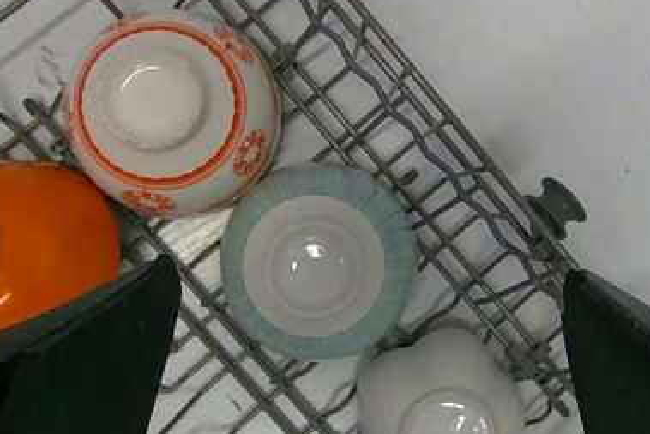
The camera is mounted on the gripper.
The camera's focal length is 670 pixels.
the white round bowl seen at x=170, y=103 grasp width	10.5 centimetres
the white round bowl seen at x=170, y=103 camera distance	31.4 centimetres
